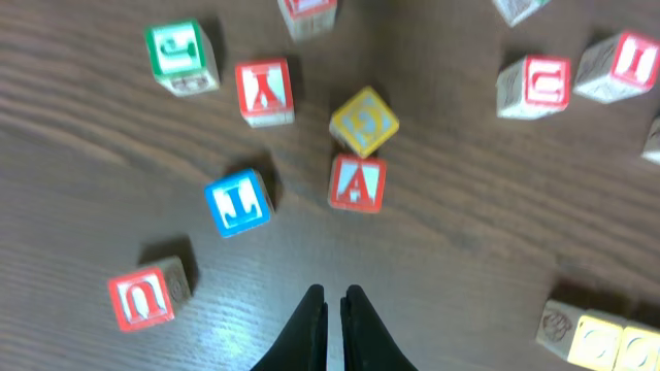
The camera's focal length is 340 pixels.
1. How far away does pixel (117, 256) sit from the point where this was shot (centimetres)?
21.5 centimetres
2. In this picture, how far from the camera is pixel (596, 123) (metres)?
0.241 metres
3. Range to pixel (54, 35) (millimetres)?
213 millimetres
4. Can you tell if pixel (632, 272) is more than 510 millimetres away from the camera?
no
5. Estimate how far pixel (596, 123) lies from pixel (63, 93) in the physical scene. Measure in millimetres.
366 millimetres
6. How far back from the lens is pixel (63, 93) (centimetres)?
21.3 centimetres
